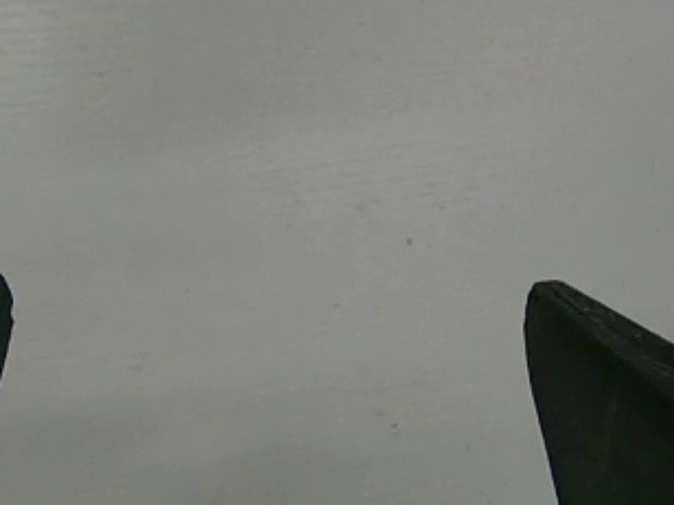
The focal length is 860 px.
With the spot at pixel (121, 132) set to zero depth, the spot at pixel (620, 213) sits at 0.083 metres.
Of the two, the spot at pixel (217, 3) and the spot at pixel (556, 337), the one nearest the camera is the spot at pixel (556, 337).
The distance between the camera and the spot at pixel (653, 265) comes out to 0.392 metres.
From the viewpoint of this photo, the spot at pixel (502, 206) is 0.362 metres away.
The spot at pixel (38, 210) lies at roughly 0.293 metres from the camera.
